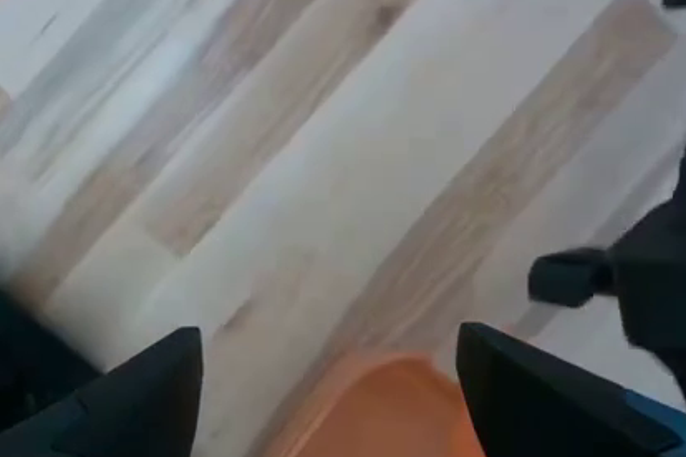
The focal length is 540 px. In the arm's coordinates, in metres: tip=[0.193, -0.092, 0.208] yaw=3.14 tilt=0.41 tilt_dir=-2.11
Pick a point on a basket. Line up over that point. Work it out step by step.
Basket: pixel (383, 447)
Where the gripper would land: (221, 290)
Gap right in the image ≈ 0.098 m
Gap up in the image ≈ -0.099 m
Image right, in the arm's axes = (cos(yaw), sin(yaw)) = (cos(3.14), sin(3.14)) = (-1.000, 0.002)
Image up, in the arm's axes = (-sin(yaw), cos(yaw)) = (-0.002, -1.000)
Move = gap right × image right + gap up × image up = 0.098 × (-1.000, 0.002) + (-0.099) × (-0.002, -1.000) = (-0.098, 0.099) m
New position = tip + move = (0.193, -0.092) + (-0.098, 0.099) = (0.095, 0.007) m
Length of the move = √((-0.098)² + 0.099²) = 0.139 m
Lined up already (within 0.02 m)? 0.139 ≥ 0.02, so no
